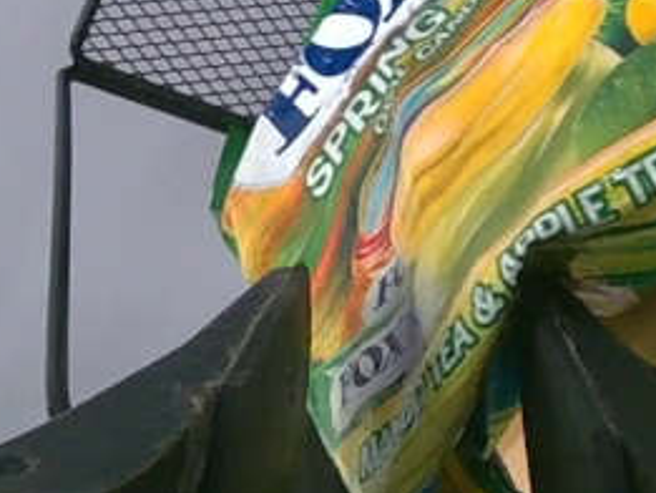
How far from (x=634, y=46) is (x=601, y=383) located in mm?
55

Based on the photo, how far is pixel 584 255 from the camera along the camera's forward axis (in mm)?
132

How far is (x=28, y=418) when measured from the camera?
2.182 ft

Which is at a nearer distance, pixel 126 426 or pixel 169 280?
pixel 126 426

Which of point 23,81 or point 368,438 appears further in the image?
point 23,81

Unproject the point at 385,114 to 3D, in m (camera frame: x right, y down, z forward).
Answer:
(0.011, -0.025, 0.185)

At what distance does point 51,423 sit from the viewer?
0.09m

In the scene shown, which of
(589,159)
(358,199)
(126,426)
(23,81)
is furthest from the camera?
(23,81)

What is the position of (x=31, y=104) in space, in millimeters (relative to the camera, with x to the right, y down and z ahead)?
(-171, -83, 584)

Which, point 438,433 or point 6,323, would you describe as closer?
point 438,433

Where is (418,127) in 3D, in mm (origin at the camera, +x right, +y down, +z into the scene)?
(16, -21, 168)

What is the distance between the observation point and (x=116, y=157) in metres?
0.61

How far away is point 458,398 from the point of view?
0.462 feet

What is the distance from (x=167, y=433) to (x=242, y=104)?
0.18 meters

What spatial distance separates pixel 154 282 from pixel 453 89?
19.73 inches

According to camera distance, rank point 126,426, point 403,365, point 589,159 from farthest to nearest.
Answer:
point 403,365 > point 589,159 > point 126,426

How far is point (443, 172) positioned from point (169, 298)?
51.3 centimetres

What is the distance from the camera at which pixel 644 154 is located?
119mm

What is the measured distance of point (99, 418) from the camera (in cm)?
9.2

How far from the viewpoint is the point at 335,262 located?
18.2 centimetres

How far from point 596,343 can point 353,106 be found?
3.96 inches

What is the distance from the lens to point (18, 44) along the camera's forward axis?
0.57 meters

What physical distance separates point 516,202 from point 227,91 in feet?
0.45
